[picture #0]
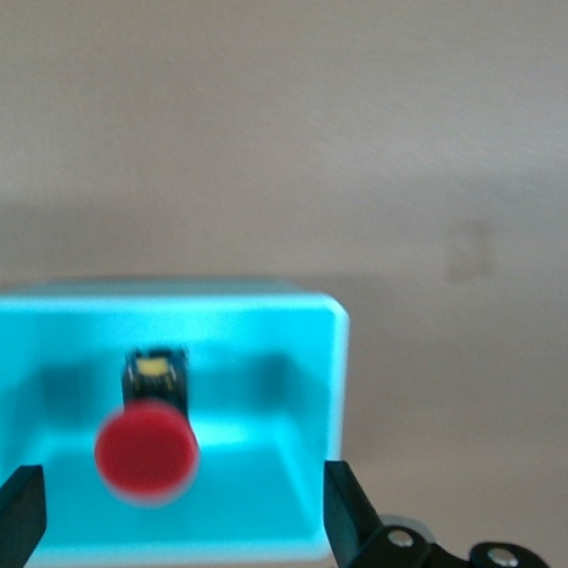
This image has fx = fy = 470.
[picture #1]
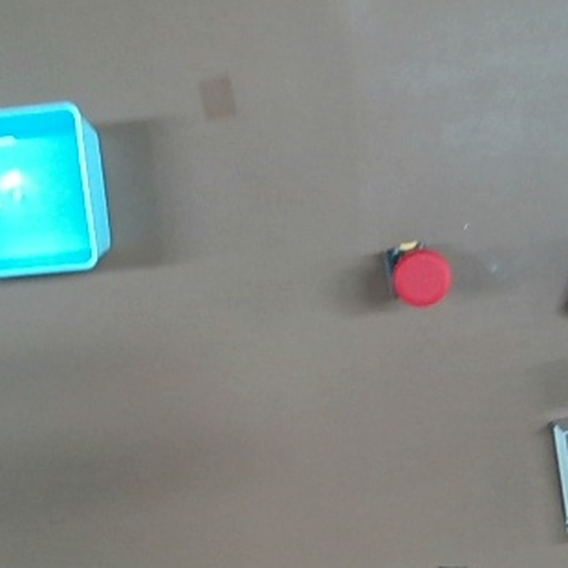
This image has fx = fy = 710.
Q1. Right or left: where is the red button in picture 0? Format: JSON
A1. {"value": "left"}

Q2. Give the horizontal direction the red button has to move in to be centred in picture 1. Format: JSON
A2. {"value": "left"}

